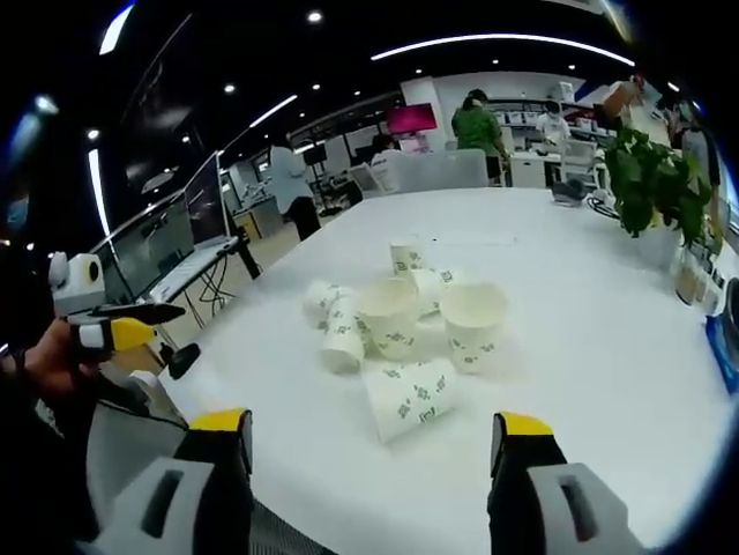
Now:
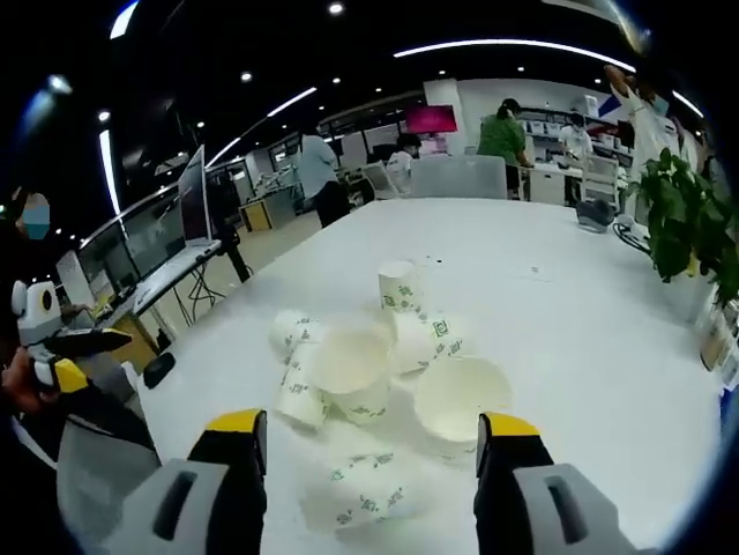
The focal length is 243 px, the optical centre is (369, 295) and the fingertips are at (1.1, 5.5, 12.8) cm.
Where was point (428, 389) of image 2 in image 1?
[449, 302]
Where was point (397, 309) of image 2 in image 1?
[409, 270]
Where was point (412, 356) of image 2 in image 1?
[428, 299]
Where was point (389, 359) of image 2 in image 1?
[412, 299]
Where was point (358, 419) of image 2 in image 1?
[392, 351]
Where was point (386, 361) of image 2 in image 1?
[411, 300]
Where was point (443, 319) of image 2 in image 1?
[448, 270]
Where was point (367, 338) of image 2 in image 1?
[395, 282]
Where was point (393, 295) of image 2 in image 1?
[404, 260]
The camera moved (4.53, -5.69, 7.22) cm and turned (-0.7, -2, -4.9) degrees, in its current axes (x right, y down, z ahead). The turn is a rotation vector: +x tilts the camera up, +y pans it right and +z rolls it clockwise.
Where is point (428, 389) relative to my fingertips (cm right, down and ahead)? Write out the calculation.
Same point in image 1: (449, 302)
Lens distortion: small
Corrected for the turn = (449, 302) rotated by (0.7, 2, 4.9) degrees = (458, 306)
Parallax in y = 306 - 389 = -83 px
Pixels from centre = 306 - 295 = 11 px
Depth = (focal length · move down - pixels from centre · move ahead) / parallax = (243 · (-5.69) - 11 · 7.22) / (-83) = (-1382.67 - 79.42) / (-83) = -1462.09 / (-83) = 17.6 cm
Right of the camera ≈ 4.5 cm
Down from the camera ≈ 7.4 cm
From the fingertips = (right, down, depth) - fingertips = (4.5, 7.4, 17.6) - (1.1, 5.5, 12.8) = (3.4, 1.9, 4.8) cm
If I closed now, would that point be between the fingertips? no
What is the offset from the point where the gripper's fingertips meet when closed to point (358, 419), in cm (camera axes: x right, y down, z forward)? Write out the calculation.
Same point in image 1: (392, 351)
Lens distortion: too large to triangulate
Depth by eye ≈ 22.2 cm
Right of the camera ≈ -1.1 cm
Down from the camera ≈ 12.5 cm
From the fingertips = (right, down, depth) - fingertips = (-1.1, 12.5, 22.2) - (1.1, 5.5, 12.8) = (-2.2, 7.0, 9.4) cm
If I closed now, would that point be between the fingertips? no
